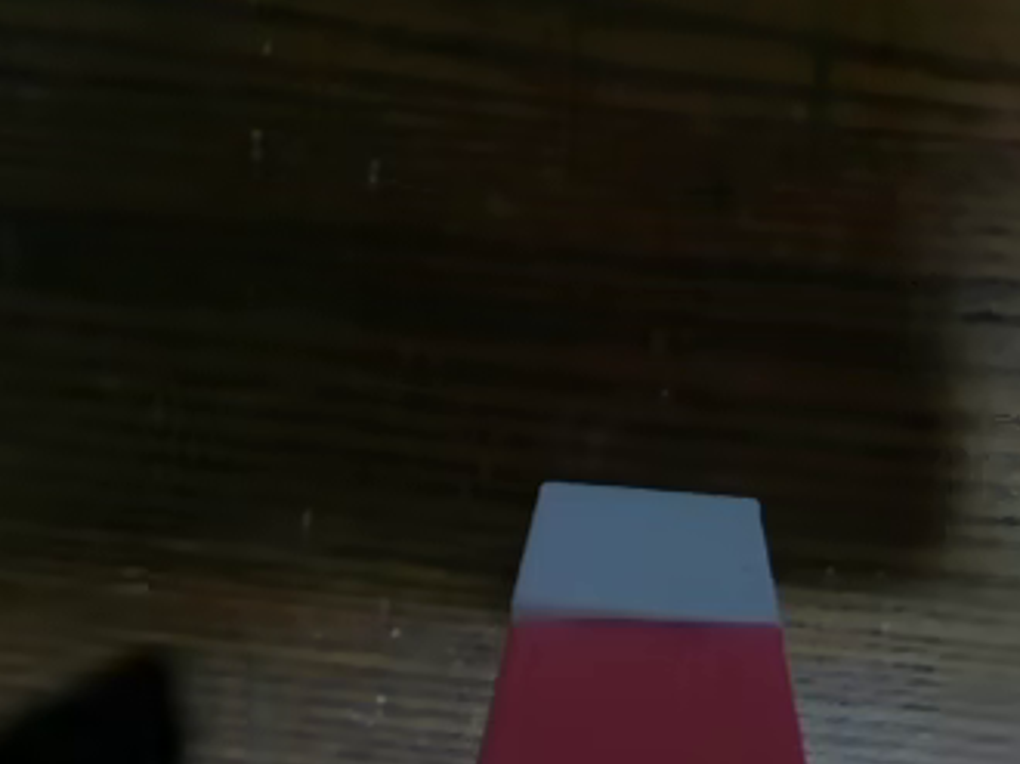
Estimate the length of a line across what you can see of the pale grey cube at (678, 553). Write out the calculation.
Real size ~ 2.5 cm
Edge pixels: (528, 549), (769, 557)
Size in pixels = sqrt((769 - 528)**2 + (557 - 549)**2) = 241 px
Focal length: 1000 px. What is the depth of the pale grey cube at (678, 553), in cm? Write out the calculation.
Distance from the camera = focal length * real size / size in pixels = 1000 * 2.5 / 241 = 10.4 cm
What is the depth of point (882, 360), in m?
0.113
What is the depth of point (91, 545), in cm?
12.4
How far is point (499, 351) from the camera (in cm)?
11.5
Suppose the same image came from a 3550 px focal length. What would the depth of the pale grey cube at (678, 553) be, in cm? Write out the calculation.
Distance from the camera = focal length * real size / size in pixels = 3550 * 2.5 / 241 = 36.8 cm
